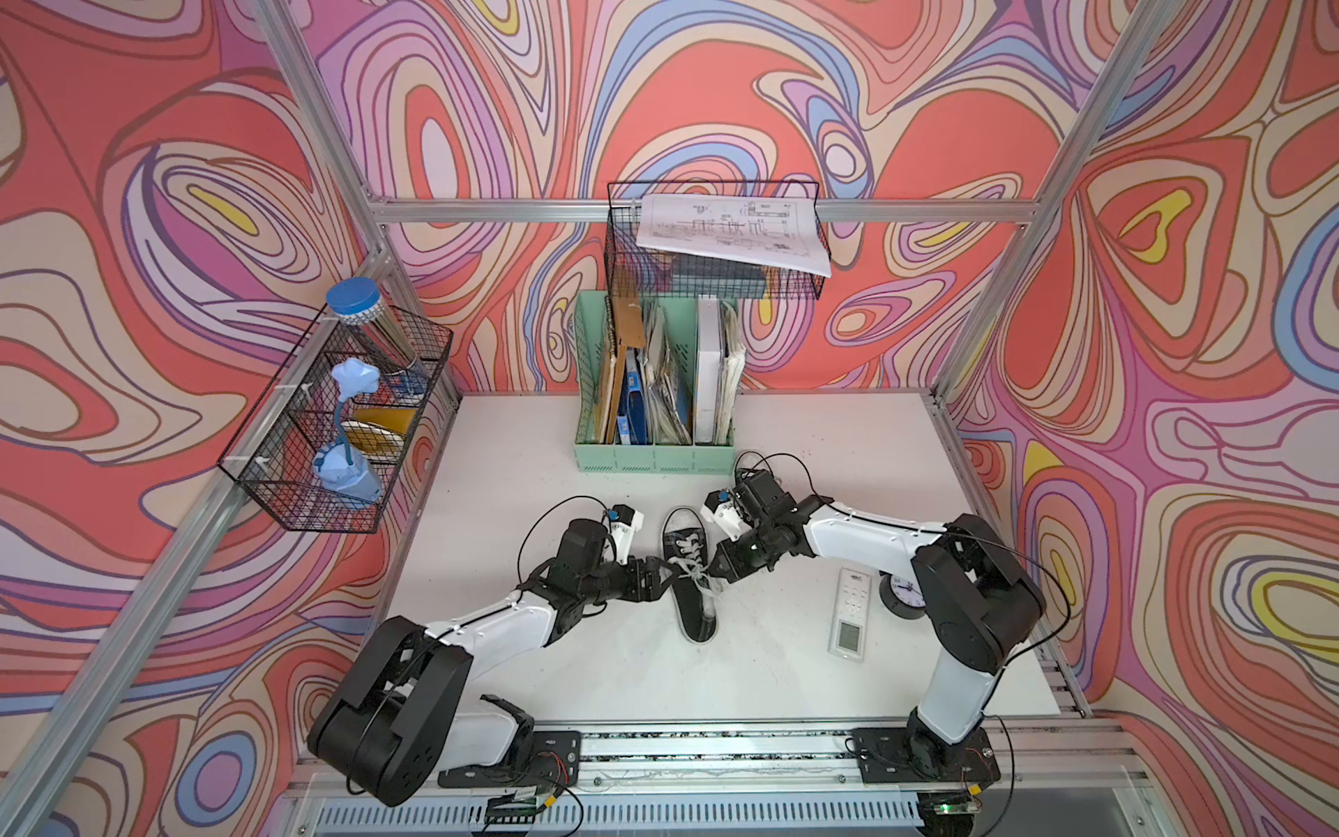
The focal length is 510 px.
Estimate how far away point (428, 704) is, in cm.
42.9
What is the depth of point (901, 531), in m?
0.559
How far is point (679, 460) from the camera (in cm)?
104.7
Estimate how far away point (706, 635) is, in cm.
82.8
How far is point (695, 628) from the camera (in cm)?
83.8
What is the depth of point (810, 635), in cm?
86.9
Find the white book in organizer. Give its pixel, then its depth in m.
(704, 433), 1.100 m
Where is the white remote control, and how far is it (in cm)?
(848, 625), 85.8 cm
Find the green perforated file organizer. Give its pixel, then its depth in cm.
(590, 456), 104.0 cm
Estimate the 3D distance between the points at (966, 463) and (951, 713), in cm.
70.2
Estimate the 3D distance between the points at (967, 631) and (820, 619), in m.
0.428
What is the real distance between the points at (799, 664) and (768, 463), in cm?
38.6
